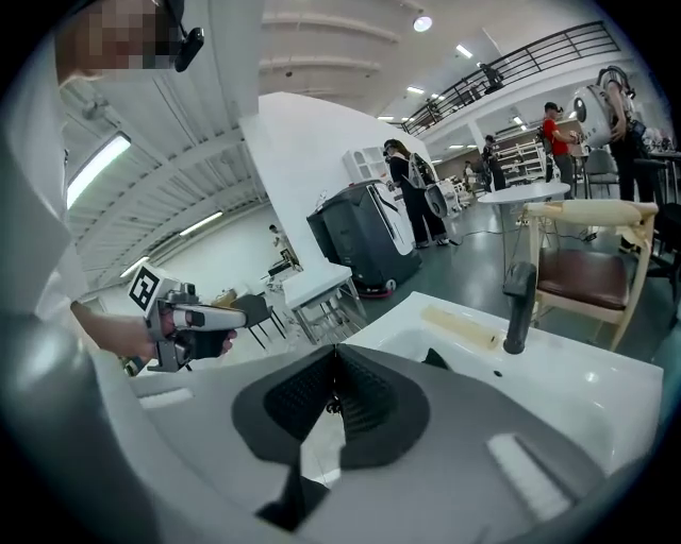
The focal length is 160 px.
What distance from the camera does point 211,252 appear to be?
4042 mm

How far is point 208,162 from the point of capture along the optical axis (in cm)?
184.4

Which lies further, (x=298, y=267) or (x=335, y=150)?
(x=335, y=150)

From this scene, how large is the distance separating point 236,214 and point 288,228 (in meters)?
3.569

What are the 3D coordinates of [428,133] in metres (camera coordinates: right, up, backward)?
(3.007, 4.367, -3.930)

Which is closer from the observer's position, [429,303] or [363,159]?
[429,303]

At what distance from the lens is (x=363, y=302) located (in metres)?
1.548

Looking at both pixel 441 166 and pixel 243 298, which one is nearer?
pixel 243 298

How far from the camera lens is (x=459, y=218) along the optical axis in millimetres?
2651

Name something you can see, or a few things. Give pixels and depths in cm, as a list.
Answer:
- bag [435, 359]: 35.2 cm

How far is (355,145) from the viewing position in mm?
2583

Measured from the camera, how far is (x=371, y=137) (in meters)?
2.676

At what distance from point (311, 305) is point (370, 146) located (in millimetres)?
3188

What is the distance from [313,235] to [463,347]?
1.643 m

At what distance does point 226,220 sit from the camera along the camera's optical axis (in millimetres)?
4017

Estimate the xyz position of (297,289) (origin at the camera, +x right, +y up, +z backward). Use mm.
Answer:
(-278, -162, -1144)

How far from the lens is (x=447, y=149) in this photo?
430.8 cm

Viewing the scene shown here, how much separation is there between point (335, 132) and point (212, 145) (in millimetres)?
2041
